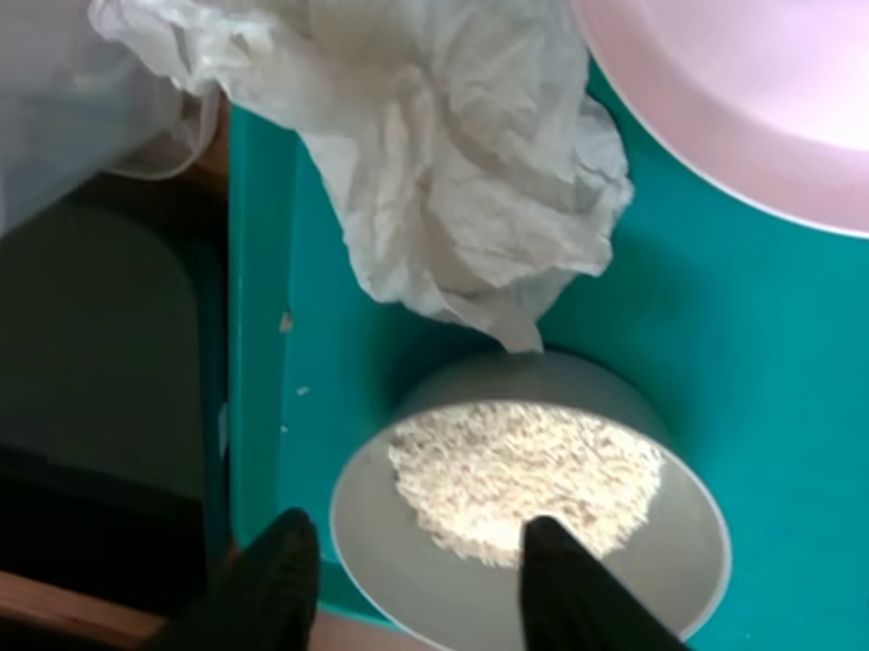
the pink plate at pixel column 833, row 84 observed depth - 15.1 centimeters
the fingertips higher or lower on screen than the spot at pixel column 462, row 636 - Higher
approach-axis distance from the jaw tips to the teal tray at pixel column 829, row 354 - 9.7 centimeters
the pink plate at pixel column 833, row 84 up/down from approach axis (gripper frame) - Up: 5.7 centimeters
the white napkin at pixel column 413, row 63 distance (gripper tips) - 11.3 centimeters
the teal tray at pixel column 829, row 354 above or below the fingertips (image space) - Above
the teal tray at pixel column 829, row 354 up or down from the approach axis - Down
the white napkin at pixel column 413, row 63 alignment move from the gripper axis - Left: 0.2 centimeters / up: 6.0 centimeters
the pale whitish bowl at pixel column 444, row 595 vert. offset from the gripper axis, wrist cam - Down: 11.9 centimeters
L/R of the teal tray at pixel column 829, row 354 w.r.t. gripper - Right
